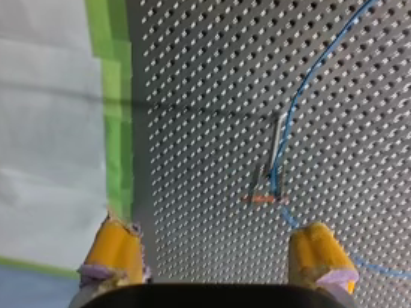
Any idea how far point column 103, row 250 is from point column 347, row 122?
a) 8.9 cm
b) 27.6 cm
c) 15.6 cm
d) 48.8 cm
d
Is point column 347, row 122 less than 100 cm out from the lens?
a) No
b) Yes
b
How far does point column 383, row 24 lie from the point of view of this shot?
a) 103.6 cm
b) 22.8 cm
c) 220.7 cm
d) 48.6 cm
d
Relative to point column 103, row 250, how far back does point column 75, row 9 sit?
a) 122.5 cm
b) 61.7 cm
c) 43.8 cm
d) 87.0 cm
c
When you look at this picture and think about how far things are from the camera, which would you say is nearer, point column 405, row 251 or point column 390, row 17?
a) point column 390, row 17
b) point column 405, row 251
a
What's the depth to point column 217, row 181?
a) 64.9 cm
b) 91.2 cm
a
